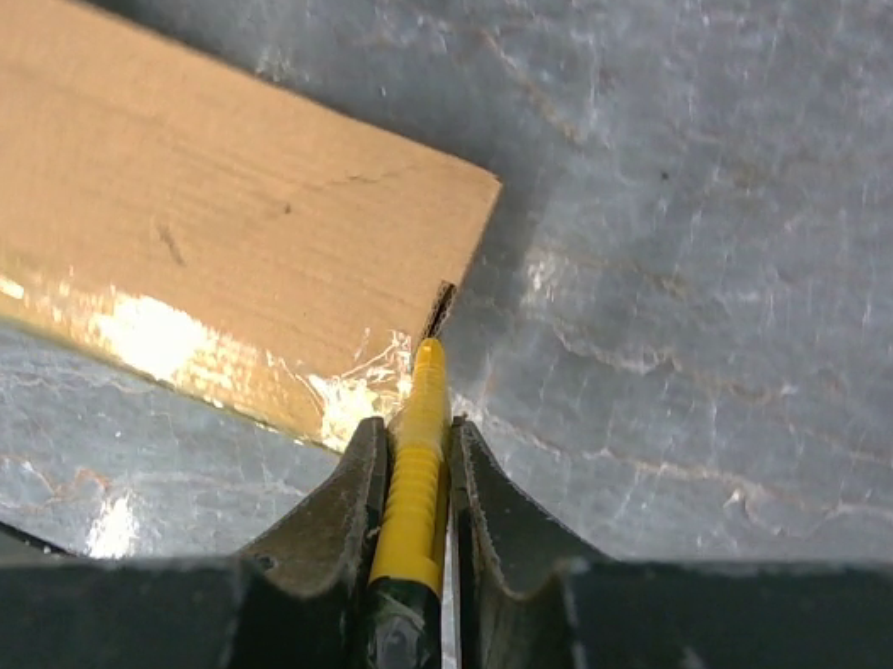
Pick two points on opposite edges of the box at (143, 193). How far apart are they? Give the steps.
Actual span ≈ 9.1 cm
Opposite edges: (79, 349), (200, 55)
Span in pixels = √((200 - 79)² + (349 - 55)²) = 318 px
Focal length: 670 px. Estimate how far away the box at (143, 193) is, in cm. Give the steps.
Depth = focal length × actual span / span in pixels = 670 × 9.1 / 318 = 19.2 cm
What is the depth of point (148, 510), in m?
0.271
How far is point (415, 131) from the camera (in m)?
0.222
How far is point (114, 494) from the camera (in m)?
0.270
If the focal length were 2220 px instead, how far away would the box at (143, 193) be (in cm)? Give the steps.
Depth = focal length × actual span / span in pixels = 2220 × 9.1 / 318 = 63.5 cm
